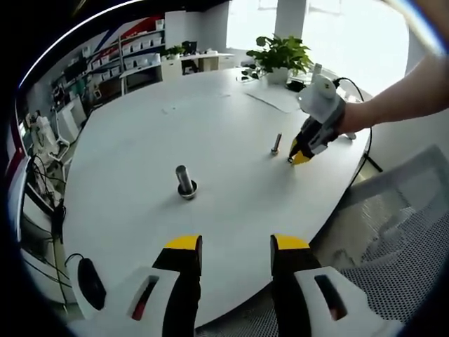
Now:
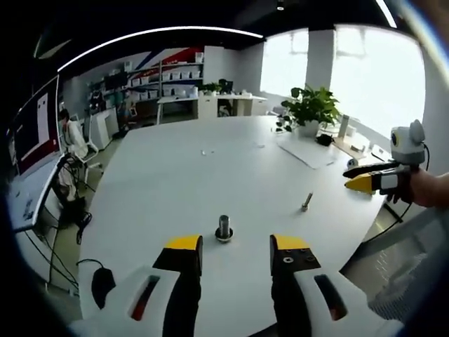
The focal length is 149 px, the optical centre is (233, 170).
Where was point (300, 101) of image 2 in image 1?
[267, 50]
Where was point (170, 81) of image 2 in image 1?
[131, 53]
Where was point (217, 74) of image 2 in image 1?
[179, 37]
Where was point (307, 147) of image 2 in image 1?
[277, 93]
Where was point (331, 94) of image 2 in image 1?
[301, 42]
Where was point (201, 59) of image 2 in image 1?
[162, 25]
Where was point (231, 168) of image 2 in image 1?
[194, 120]
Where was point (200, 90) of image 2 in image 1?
[162, 55]
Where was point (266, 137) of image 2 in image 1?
[232, 86]
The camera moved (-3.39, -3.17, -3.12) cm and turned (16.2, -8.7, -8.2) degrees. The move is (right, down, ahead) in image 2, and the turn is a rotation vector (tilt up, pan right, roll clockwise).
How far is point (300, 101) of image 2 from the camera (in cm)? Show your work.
Same point in image 1: (267, 50)
Lens distortion: too large to triangulate
Depth by eye: about 82.8 cm
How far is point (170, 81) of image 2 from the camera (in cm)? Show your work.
Same point in image 1: (131, 53)
Lens distortion: too large to triangulate
Depth by eye: about 445.7 cm
